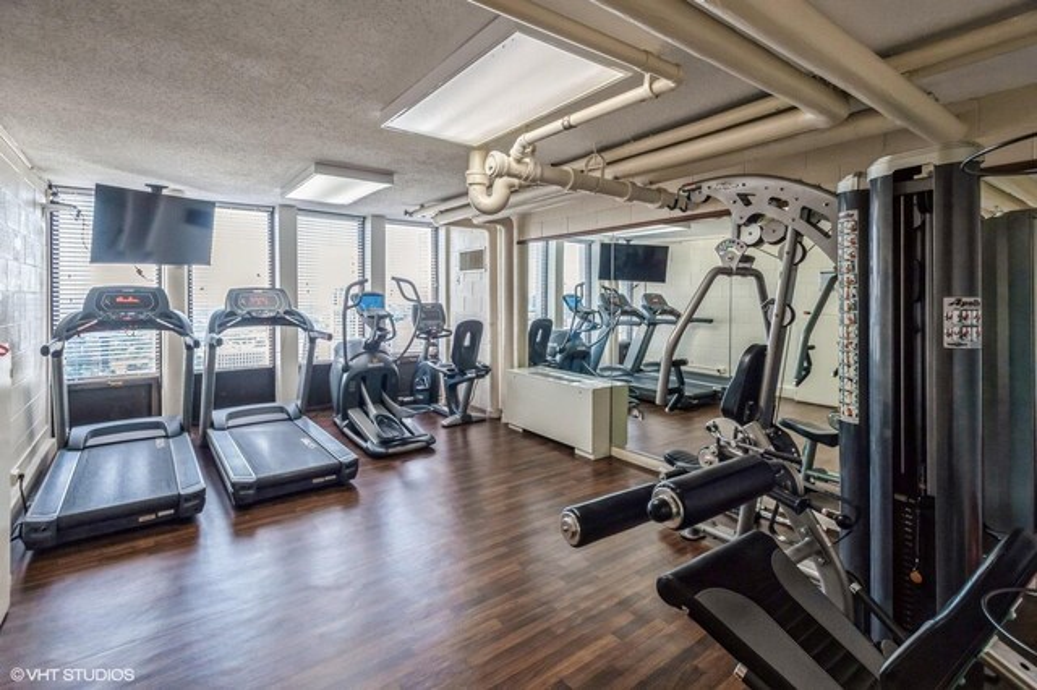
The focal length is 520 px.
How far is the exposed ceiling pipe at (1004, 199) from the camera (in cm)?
324.0
